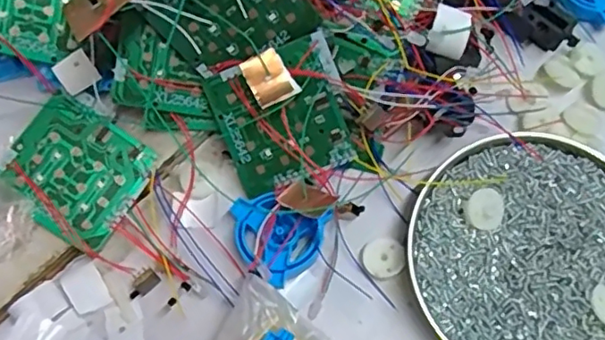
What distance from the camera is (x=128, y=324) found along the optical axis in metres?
0.325

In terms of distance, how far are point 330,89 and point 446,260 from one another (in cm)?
11.3

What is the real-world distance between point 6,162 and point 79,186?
43 mm

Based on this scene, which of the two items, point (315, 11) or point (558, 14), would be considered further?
point (558, 14)

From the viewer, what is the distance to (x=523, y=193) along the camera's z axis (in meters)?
0.332

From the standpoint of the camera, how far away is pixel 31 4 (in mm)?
323

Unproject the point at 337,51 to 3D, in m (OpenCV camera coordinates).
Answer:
(0.020, -0.067, 0.335)

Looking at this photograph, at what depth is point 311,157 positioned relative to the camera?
332mm

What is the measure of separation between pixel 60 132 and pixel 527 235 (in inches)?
10.59

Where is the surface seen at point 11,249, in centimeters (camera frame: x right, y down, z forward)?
(-16.0, 4.4, 32.8)

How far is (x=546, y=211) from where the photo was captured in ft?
1.075

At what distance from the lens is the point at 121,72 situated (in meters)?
0.324

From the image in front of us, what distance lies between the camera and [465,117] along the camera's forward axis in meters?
0.329

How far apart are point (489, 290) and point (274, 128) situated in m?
0.148

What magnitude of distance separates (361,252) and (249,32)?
0.138 meters

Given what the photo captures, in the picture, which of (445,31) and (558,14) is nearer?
(445,31)

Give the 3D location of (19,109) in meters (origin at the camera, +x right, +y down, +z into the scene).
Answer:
(-0.172, -0.037, 0.361)

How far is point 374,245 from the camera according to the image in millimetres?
333

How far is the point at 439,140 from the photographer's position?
1.177 ft

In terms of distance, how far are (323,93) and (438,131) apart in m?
0.083
